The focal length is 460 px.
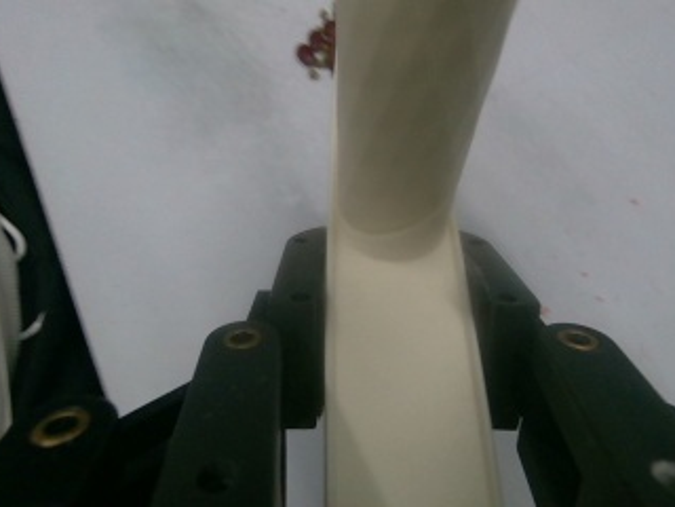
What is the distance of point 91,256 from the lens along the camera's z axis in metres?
0.206

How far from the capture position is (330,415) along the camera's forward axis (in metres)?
0.075

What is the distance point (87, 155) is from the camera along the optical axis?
0.763ft

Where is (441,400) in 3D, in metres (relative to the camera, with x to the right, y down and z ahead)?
(0.017, 0.024, 0.075)

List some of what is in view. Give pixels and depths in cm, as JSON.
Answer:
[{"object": "handle", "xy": [403, 364], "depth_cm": 7.9}]

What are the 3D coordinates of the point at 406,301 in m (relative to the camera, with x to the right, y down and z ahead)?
(0.013, 0.009, 0.087)

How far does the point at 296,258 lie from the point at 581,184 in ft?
0.551

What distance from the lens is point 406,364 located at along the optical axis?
0.258 ft

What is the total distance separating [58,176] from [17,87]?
7.5 cm

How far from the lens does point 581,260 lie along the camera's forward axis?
0.627ft

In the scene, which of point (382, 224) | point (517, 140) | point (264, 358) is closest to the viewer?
point (264, 358)

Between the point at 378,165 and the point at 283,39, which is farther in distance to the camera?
the point at 283,39

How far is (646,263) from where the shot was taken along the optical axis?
0.189 metres

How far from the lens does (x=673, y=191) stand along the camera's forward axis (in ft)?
0.667

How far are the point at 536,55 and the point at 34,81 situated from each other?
279mm

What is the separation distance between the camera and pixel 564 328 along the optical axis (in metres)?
0.073

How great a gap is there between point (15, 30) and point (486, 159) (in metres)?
0.288

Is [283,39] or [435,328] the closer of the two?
[435,328]
